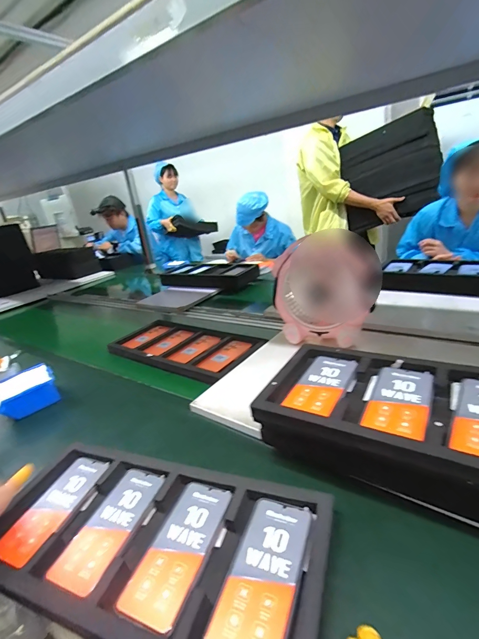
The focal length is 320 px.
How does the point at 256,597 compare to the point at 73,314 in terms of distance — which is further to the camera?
the point at 73,314

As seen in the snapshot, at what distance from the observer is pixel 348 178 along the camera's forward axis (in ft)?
6.12

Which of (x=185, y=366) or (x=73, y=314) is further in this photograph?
(x=73, y=314)

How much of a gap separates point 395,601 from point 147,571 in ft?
0.92

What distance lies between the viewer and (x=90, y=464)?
568 mm

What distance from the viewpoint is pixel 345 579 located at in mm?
371

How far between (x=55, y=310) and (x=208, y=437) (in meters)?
1.51

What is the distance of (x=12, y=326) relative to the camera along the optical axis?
5.443 feet

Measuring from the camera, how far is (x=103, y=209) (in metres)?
2.48

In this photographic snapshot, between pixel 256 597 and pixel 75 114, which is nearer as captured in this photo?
pixel 256 597

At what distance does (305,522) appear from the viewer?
41.0 centimetres

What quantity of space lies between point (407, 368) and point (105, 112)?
1.31m

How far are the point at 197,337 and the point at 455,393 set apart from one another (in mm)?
709

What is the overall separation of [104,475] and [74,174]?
1945 millimetres

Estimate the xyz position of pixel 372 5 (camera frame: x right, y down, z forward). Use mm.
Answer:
(410, -970, 994)

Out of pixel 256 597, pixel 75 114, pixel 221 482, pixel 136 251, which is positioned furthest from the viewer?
pixel 136 251

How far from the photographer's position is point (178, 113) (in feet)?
4.11

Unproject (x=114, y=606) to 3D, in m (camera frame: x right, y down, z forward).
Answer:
(-0.141, 0.321, 0.361)

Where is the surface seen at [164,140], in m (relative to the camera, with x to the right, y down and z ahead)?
(-0.338, -0.805, 1.444)

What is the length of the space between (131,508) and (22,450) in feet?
1.23

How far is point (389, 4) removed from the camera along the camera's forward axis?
3.266ft

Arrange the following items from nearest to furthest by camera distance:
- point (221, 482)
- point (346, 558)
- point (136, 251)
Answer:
point (346, 558) → point (221, 482) → point (136, 251)

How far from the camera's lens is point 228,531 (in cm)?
42.9
